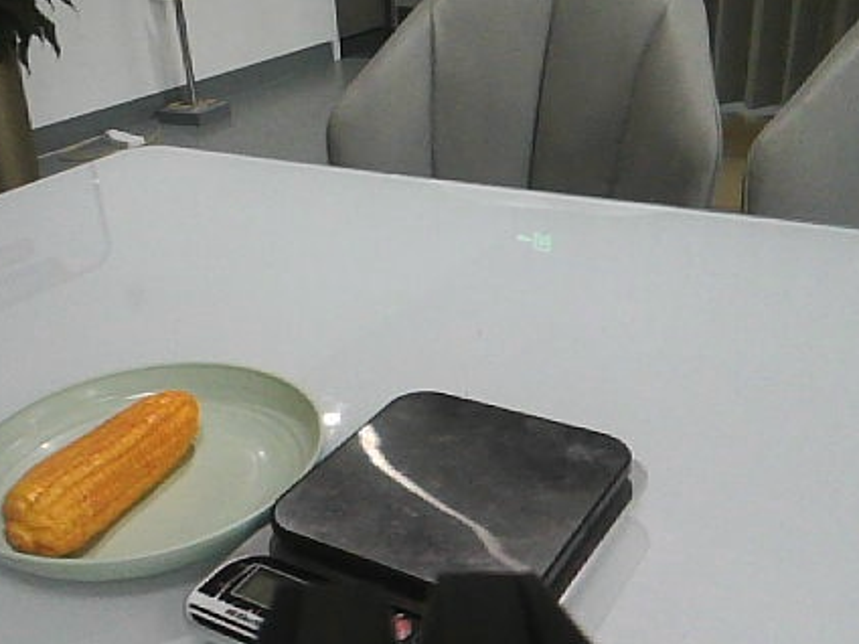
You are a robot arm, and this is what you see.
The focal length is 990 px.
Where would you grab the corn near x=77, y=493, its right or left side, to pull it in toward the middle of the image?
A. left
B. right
B.
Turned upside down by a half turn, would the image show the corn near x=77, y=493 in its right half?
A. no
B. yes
B.
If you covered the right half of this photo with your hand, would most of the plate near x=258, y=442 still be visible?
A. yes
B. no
A.
